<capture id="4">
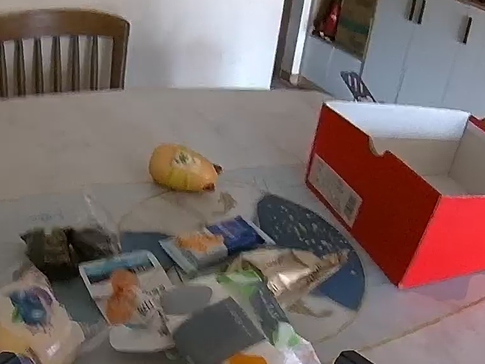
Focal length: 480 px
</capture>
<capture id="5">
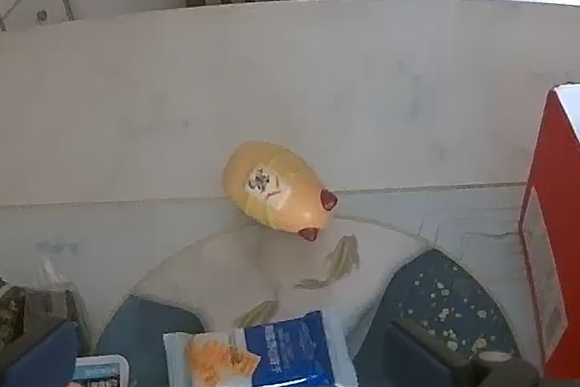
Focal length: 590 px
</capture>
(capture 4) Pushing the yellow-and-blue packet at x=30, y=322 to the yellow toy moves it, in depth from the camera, farther
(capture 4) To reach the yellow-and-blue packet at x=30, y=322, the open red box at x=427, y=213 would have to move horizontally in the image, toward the left.
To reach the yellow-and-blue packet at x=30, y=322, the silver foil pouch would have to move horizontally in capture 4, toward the left.
